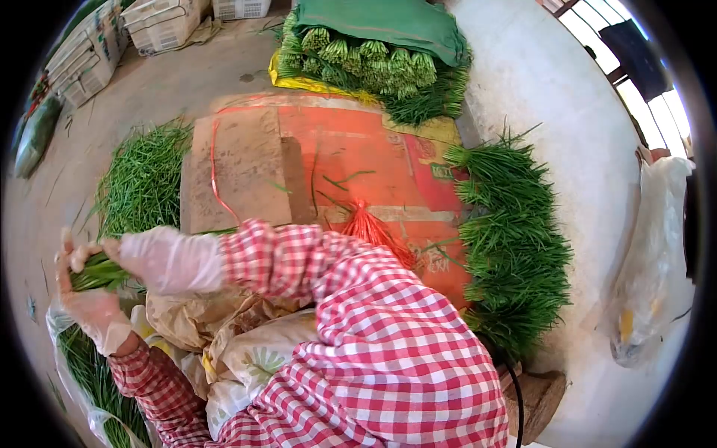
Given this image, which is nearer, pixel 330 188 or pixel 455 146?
pixel 330 188

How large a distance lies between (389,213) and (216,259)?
0.795 meters

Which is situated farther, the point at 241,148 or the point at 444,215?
the point at 444,215

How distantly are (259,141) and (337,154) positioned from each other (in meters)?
0.409

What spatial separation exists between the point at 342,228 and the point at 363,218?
86mm

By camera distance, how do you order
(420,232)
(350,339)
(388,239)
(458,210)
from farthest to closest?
1. (458,210)
2. (420,232)
3. (388,239)
4. (350,339)

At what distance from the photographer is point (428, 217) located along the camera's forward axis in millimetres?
992

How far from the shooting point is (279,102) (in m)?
0.902

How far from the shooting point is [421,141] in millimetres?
1079

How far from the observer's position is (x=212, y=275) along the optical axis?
0.193 m

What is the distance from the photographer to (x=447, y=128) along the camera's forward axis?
1179 mm

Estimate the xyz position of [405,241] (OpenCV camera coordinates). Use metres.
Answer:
(0.218, 0.063, 0.927)

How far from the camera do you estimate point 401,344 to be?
0.134 metres

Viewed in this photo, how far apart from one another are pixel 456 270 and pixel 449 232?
18.4 centimetres

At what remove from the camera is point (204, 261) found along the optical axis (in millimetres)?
189

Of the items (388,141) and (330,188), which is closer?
(330,188)

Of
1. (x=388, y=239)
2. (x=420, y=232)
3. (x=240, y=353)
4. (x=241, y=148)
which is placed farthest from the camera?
(x=420, y=232)

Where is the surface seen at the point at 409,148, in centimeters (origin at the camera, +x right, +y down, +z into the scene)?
(28.0, -38.1, 104.2)

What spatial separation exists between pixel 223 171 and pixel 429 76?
101.5cm

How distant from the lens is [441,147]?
44.16 inches

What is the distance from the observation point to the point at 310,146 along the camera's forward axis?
89.4 centimetres

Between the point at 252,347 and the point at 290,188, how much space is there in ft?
1.824

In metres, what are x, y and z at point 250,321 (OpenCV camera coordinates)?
(-0.171, 0.160, 0.335)
